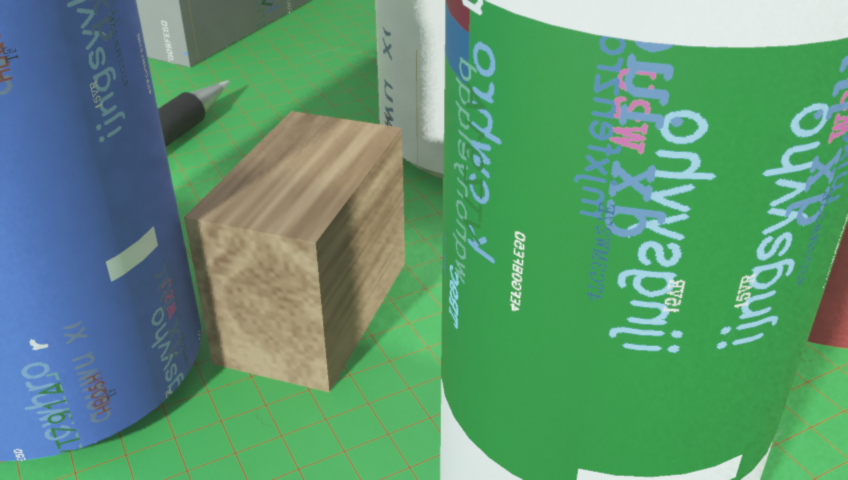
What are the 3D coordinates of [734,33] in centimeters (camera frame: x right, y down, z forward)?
(3.2, -2.1, 8.8)

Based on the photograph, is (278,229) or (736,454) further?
(278,229)

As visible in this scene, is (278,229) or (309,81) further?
(309,81)

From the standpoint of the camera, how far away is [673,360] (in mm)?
114

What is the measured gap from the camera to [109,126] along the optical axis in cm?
16.1

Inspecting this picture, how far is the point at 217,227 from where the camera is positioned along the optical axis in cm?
19.0

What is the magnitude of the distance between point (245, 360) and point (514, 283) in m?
0.113

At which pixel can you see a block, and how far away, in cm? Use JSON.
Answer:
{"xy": [300, 247], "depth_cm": 18.5}

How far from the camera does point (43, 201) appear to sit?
155 millimetres

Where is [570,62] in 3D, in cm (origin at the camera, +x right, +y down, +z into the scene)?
(1.6, -2.0, 9.5)

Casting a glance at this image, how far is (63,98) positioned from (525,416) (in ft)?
0.315

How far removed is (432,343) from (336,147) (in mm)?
56

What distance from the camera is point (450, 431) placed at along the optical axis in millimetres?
152

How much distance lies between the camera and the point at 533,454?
0.132 metres

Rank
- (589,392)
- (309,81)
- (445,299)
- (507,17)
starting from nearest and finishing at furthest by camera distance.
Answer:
(507,17), (589,392), (445,299), (309,81)

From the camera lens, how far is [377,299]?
0.232 meters

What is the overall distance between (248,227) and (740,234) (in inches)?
4.50

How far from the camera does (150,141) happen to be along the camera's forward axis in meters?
0.176
